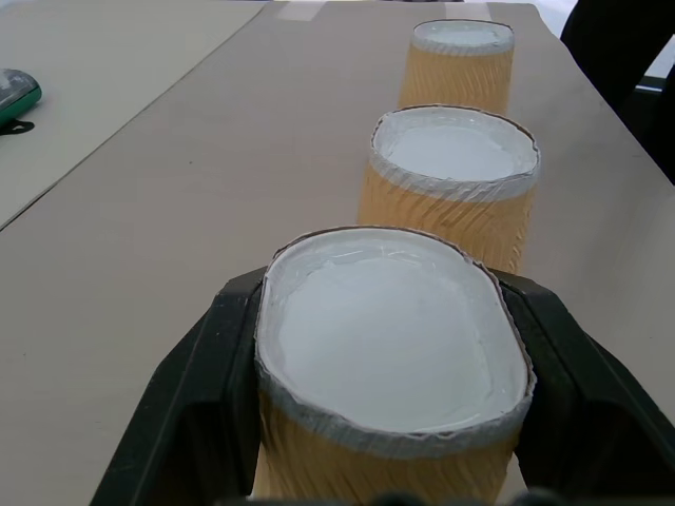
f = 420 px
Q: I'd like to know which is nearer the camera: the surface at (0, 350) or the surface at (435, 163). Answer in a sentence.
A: Of the surface at (0, 350) and the surface at (435, 163), the lower depth value goes to the surface at (435, 163).
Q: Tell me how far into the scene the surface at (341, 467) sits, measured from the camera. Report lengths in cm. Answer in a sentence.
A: The distance from the camera to the surface at (341, 467) is 6.1 centimetres.
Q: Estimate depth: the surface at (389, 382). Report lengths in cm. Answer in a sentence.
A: The z-distance from the camera to the surface at (389, 382) is 6.6 centimetres.
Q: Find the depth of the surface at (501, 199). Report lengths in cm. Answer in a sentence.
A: The surface at (501, 199) has a depth from the camera of 11.2 centimetres.
